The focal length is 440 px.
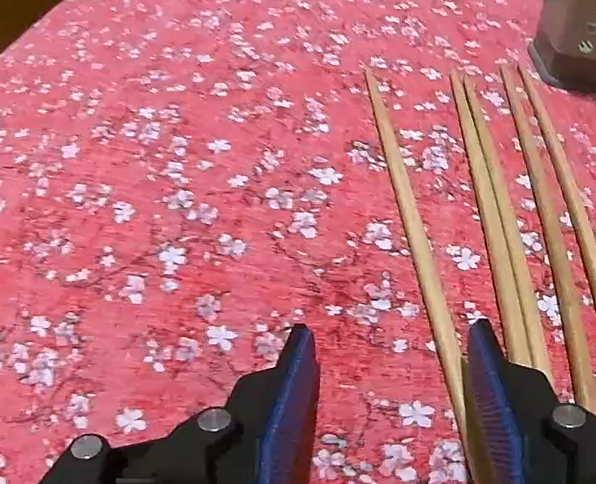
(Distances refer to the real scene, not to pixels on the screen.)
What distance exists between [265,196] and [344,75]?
0.328 ft

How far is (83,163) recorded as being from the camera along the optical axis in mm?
212

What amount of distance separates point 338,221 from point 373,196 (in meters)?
0.020

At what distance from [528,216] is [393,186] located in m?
0.060

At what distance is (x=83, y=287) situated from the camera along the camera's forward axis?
166mm

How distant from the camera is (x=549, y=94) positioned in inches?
8.81

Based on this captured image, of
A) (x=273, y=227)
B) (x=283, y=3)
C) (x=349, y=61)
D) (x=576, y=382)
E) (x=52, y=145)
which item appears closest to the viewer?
(x=576, y=382)

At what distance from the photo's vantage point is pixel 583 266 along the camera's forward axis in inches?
5.95

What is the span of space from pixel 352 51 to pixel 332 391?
0.208 m

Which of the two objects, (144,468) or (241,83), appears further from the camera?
(241,83)

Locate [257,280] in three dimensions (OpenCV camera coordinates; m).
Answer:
(-0.015, 0.014, 0.162)

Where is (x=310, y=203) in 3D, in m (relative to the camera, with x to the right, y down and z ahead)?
(0.005, -0.016, 0.181)

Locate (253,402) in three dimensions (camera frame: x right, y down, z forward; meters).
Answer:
(-0.010, 0.032, 0.086)

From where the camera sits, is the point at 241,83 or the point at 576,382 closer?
the point at 576,382

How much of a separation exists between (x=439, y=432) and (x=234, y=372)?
6.7 centimetres

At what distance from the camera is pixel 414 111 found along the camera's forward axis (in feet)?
0.711

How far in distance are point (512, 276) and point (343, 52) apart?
178 mm

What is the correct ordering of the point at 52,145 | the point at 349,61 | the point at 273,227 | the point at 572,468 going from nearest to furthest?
the point at 572,468 < the point at 273,227 < the point at 52,145 < the point at 349,61

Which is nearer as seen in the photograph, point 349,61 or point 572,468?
point 572,468

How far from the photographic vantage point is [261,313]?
6.04 inches

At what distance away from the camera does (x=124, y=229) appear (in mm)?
183

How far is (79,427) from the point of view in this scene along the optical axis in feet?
0.430

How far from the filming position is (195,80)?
252 mm
